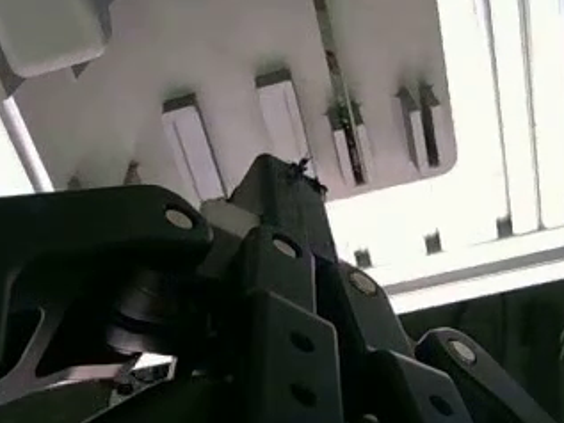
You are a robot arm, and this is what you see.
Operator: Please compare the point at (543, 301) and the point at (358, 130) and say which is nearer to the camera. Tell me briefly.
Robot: The point at (358, 130) is closer to the camera.
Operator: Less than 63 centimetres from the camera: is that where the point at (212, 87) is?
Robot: Yes.
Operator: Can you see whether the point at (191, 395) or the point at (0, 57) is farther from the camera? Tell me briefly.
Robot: The more distant is the point at (0, 57).
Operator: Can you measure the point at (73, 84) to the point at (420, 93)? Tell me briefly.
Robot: Straight line: 16.9 centimetres.
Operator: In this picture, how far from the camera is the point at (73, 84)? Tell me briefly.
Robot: Estimated at 34.0 centimetres.
